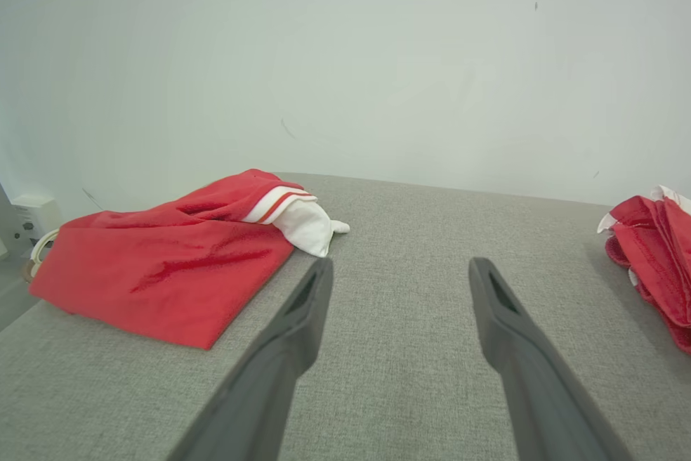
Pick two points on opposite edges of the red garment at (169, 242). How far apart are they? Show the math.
Actual size: about 14.5 cm
Edges: (87, 215), (270, 276)
Apparent size = sqrt((270 - 87)^2 + (276 - 215)^2) = 193 px
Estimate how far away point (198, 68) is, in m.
0.564
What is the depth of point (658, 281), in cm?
24.5
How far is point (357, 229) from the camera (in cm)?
32.8
